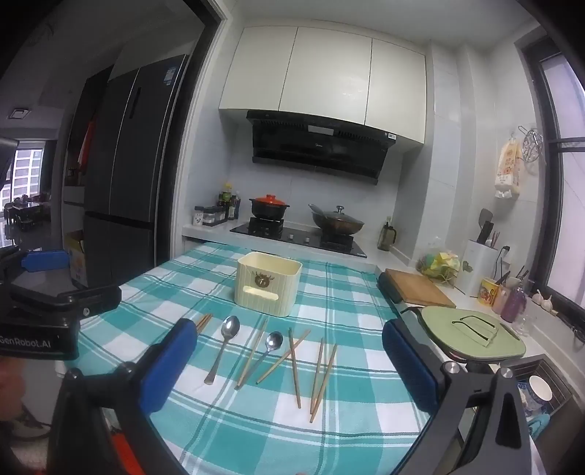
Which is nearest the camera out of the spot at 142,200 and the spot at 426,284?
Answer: The spot at 426,284
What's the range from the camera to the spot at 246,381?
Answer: 0.339 m
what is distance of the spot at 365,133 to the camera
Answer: 1.068 m
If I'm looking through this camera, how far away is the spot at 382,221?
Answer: 1.514 m
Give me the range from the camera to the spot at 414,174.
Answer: 1.165 m
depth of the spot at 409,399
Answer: 0.314 m
